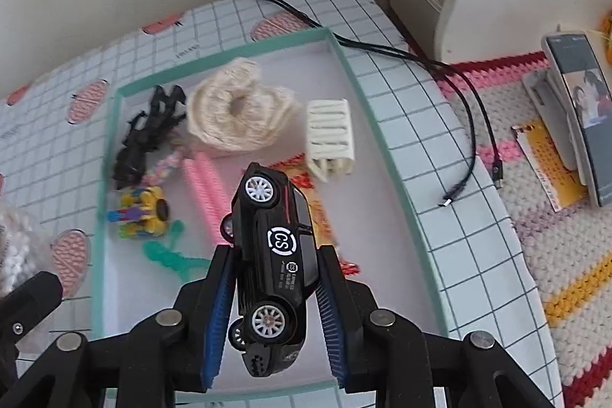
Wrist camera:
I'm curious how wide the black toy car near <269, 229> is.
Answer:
approx. 2.6 cm
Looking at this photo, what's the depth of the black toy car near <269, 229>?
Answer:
approx. 10.8 cm
